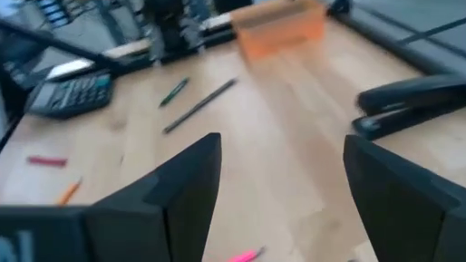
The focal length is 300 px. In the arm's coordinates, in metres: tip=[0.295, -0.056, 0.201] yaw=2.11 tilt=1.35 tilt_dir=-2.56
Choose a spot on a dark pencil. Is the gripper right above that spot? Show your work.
Dark pencil: at (231, 82)
Spot straight below the gripper: below the image
Gap right in the image ≈ -0.097 m
Gap up in the image ≈ 0.393 m
Image right, in the arm's axes = (cos(yaw), sin(yaw)) = (cos(2.11), sin(2.11)) = (-0.513, 0.858)
Image up, in the arm's axes = (-sin(yaw), cos(yaw)) = (-0.858, -0.513)
Move = gap right × image right + gap up × image up = -0.097 × (-0.513, 0.858) + 0.393 × (-0.858, -0.513) = (-0.287, -0.285) m
New position = tip + move = (0.295, -0.056) + (-0.287, -0.285) = (0.008, -0.341) m
Length of the move = √((-0.287)² + (-0.285)²) = 0.404 m
Lined up (within 0.02 m)? 0.404 ≥ 0.02, so no
